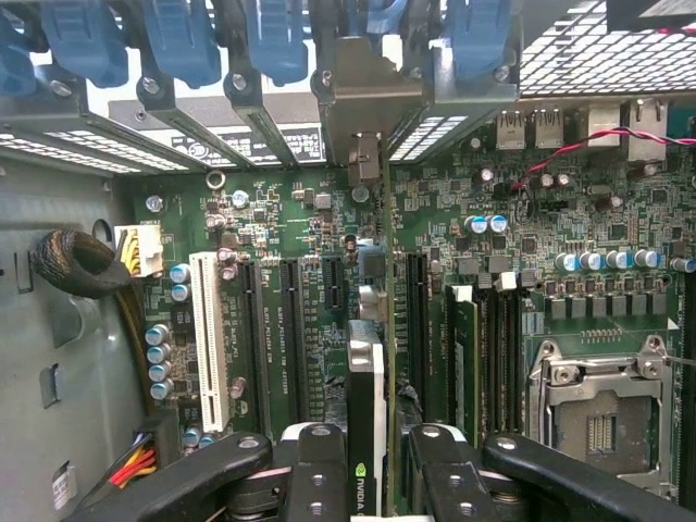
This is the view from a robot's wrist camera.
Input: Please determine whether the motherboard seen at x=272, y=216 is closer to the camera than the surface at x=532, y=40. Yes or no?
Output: No
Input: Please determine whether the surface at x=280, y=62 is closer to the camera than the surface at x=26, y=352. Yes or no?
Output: Yes
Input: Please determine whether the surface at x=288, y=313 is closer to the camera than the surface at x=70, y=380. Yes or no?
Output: No
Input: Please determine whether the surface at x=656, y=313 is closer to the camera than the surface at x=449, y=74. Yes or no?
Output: No
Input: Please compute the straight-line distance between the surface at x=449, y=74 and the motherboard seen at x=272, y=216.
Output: Roughly 0.127 meters
